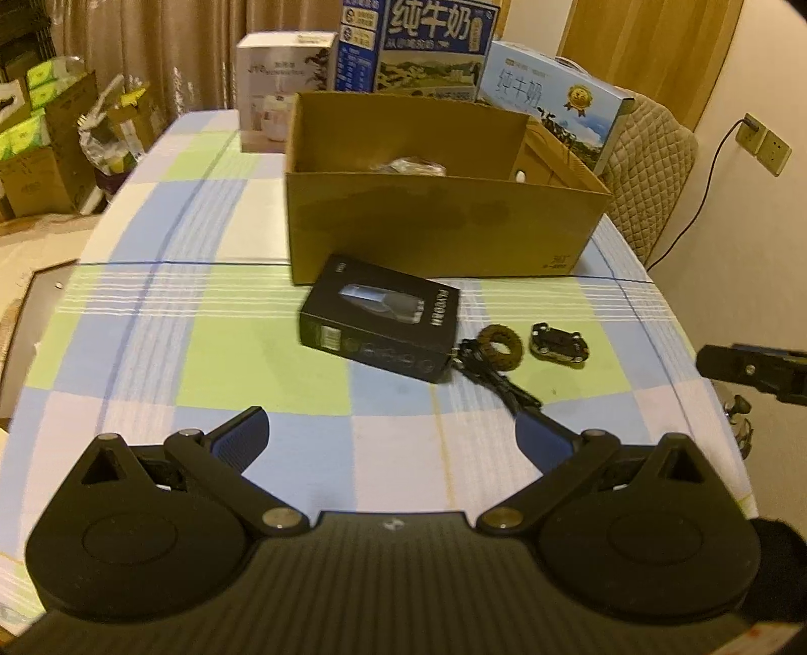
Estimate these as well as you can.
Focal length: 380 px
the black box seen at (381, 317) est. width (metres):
0.088
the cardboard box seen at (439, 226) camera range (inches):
13.4
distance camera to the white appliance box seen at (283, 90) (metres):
0.448
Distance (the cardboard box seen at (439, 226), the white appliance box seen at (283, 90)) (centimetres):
33.0
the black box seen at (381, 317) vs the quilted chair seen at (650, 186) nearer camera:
black box
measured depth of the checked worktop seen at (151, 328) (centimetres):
30.9
